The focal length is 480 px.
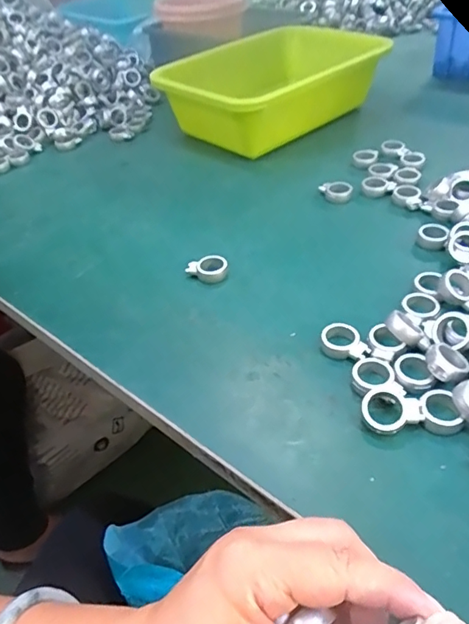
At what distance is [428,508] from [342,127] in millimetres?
490

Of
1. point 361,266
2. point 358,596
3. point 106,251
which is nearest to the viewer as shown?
point 358,596

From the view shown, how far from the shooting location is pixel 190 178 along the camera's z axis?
0.54m

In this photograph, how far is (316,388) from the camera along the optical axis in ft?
1.02

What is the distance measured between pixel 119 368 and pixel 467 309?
0.817ft

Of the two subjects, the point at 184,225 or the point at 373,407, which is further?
the point at 184,225

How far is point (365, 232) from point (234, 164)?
0.645 feet

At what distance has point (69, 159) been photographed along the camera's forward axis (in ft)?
1.99

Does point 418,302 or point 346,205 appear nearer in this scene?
point 418,302

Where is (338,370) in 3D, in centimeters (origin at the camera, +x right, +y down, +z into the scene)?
(6.9, 3.9, 31.8)

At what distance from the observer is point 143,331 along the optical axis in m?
0.36

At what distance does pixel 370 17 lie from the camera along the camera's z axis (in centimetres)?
86.8

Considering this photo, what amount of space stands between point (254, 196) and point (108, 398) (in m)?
0.63

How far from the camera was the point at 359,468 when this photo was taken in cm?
26.7

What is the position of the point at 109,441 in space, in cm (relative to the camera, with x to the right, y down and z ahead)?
(-25.3, 26.4, 98.3)

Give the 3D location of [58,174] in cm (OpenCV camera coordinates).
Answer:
(-21.1, -16.6, 58.1)

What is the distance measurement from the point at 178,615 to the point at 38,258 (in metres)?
0.34

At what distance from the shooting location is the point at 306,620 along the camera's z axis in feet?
0.62

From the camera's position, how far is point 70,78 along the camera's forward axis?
2.287 feet

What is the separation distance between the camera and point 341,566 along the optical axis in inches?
6.98

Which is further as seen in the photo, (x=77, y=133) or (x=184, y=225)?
(x=77, y=133)

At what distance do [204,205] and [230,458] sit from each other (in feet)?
0.92

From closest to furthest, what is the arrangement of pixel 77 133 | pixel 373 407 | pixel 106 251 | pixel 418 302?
pixel 373 407 < pixel 418 302 < pixel 106 251 < pixel 77 133
